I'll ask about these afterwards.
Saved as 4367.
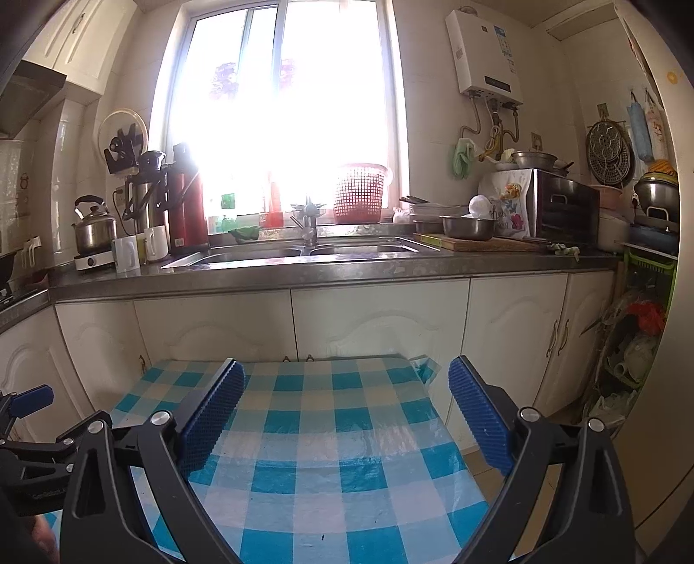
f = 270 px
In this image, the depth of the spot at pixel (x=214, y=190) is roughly nine hundred fifty-five millimetres.
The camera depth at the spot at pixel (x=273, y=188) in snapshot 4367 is one thousand seventeen millimetres.
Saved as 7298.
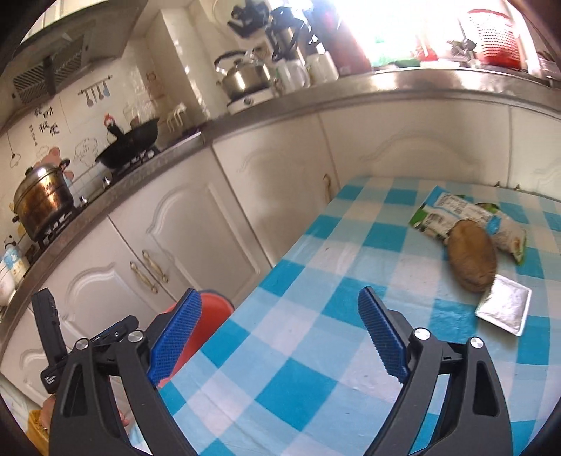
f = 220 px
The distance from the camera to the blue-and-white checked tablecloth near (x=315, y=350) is one hundred eighty-two millimetres.
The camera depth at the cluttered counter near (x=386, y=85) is two hundred seventy-one millimetres.
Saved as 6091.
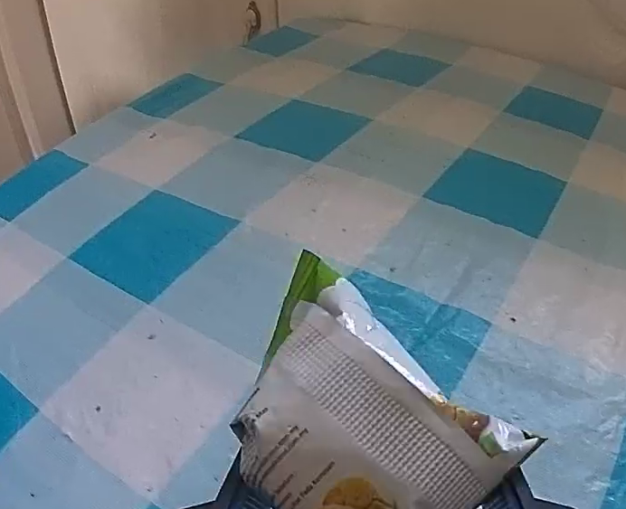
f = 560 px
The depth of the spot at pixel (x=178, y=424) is one hundred sixty-three millimetres.
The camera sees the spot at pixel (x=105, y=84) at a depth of seven hundred eight millimetres.
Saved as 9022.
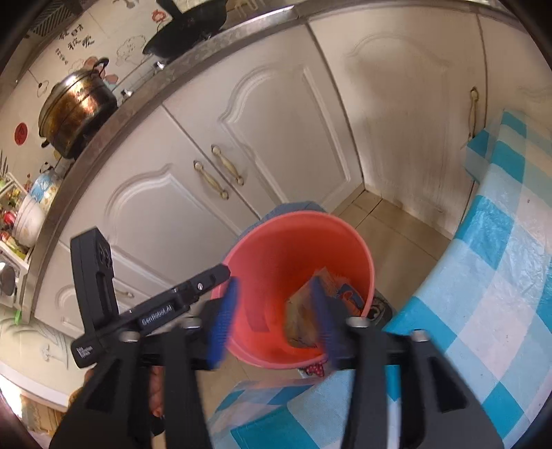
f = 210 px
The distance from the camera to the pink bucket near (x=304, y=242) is three hundred forty-four millimetres.
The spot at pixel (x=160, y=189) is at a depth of four hundred twenty millimetres.
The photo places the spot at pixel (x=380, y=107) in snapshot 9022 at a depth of four hundred thirty-eight millimetres.
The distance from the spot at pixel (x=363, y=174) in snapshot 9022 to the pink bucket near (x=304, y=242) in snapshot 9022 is five hundred sixty millimetres.
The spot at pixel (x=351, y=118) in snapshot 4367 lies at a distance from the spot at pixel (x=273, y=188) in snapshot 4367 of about four hundred seventy-four millimetres.
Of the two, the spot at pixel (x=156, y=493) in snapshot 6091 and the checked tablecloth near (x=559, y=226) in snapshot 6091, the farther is the checked tablecloth near (x=559, y=226) in snapshot 6091.
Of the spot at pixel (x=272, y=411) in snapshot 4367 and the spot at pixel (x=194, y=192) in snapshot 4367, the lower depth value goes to the spot at pixel (x=272, y=411) in snapshot 4367.
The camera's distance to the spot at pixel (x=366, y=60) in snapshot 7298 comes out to five hundred thirty-seven millimetres.
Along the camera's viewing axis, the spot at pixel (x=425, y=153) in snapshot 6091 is two hundred seventy-eight millimetres out.
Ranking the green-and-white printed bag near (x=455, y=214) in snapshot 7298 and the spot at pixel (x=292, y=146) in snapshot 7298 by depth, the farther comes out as the spot at pixel (x=292, y=146) in snapshot 7298.
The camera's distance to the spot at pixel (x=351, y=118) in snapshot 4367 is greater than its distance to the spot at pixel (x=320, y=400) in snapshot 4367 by five hundred ninety-seven millimetres.
